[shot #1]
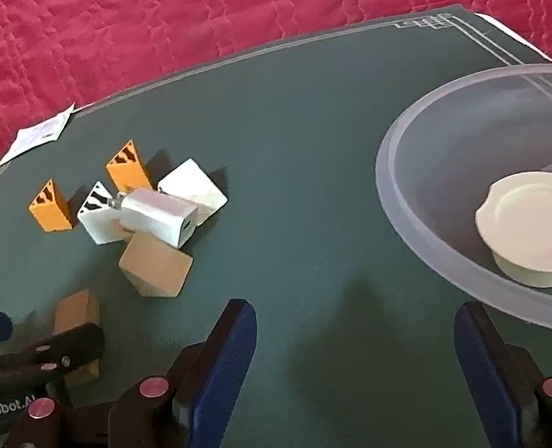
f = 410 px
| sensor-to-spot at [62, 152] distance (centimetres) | 48.9 |
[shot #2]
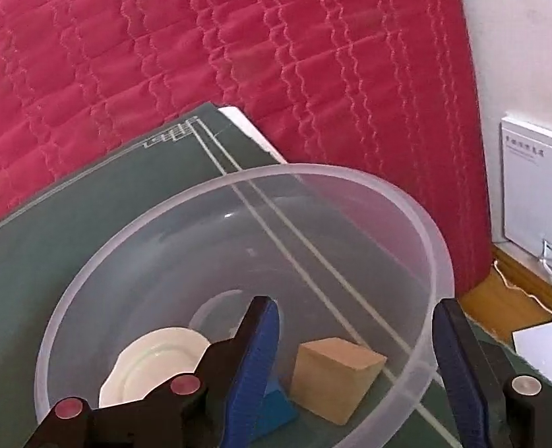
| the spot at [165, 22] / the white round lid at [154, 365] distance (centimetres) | 50.7 |
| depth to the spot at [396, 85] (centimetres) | 67.6 |
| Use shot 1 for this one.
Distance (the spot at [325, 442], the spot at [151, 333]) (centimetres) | 11.3 |
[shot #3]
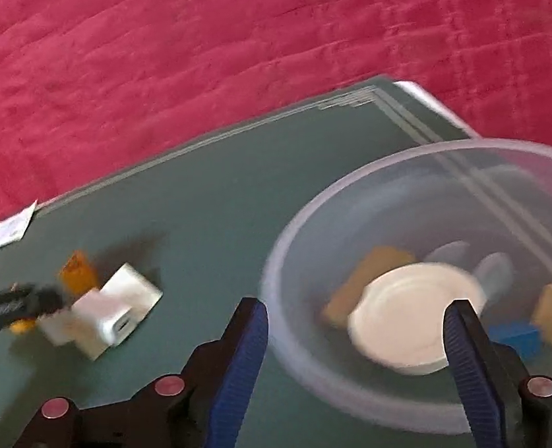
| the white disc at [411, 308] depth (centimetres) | 19.4 |
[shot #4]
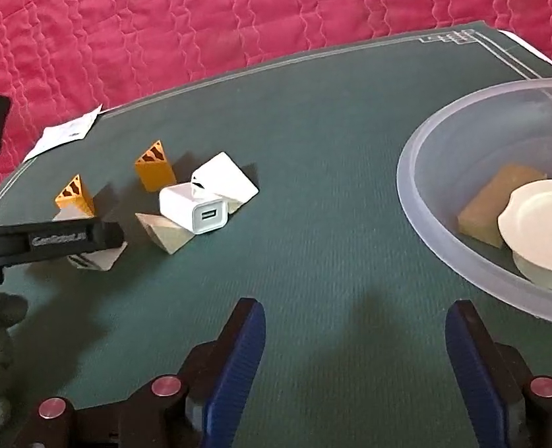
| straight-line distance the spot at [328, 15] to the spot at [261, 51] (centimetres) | 11.6 |
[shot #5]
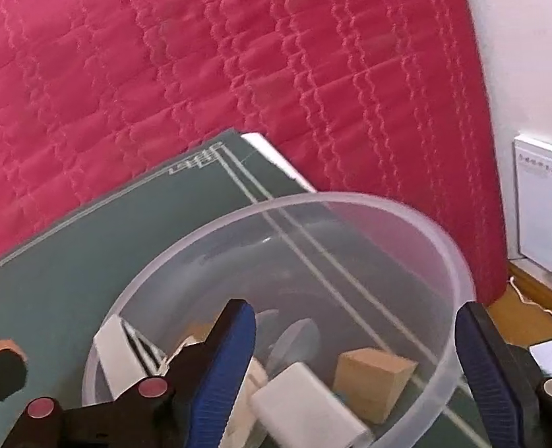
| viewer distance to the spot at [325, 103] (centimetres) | 65.2 |
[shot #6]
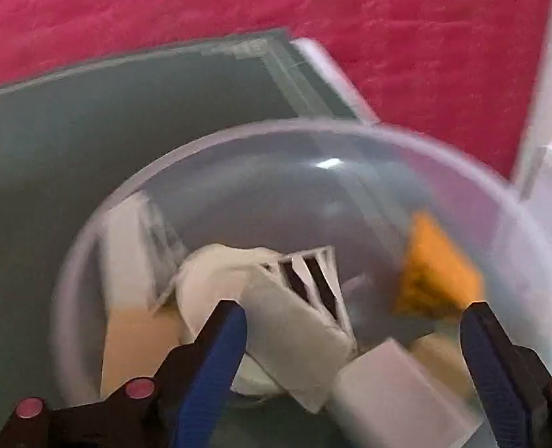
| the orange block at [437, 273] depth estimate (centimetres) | 16.0 |
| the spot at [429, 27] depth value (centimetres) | 55.2 |
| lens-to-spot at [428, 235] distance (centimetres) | 17.0 |
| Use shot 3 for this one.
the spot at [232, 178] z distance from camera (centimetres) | 45.5 |
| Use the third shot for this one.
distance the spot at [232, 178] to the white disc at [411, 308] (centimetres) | 30.0 |
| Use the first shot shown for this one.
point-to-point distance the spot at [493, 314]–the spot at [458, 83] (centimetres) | 16.5 |
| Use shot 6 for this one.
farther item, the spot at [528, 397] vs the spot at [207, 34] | spot at [207, 34] |
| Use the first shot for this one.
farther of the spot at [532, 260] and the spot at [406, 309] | spot at [406, 309] |
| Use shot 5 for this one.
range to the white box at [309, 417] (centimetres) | 14.1 |
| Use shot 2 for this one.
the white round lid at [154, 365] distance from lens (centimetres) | 18.4 |
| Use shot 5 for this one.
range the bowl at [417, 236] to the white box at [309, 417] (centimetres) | 13.0 |
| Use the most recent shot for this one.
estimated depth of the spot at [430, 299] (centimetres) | 16.7 |
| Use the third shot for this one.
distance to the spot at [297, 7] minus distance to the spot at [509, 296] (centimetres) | 35.1 |
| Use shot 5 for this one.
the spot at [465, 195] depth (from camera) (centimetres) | 82.0 |
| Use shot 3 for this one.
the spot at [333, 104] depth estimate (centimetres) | 54.9 |
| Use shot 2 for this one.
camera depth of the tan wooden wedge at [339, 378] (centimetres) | 15.5 |
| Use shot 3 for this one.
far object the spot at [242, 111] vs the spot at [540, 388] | spot at [242, 111] |
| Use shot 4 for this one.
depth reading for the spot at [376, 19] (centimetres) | 54.0 |
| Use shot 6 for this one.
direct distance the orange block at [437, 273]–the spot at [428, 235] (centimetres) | 1.9 |
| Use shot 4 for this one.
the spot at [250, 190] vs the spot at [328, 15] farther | spot at [328, 15] |
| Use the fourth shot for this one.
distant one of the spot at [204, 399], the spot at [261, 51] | spot at [261, 51] |
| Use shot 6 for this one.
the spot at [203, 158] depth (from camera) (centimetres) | 23.4 |
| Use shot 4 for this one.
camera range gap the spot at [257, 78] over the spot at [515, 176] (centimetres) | 32.4 |
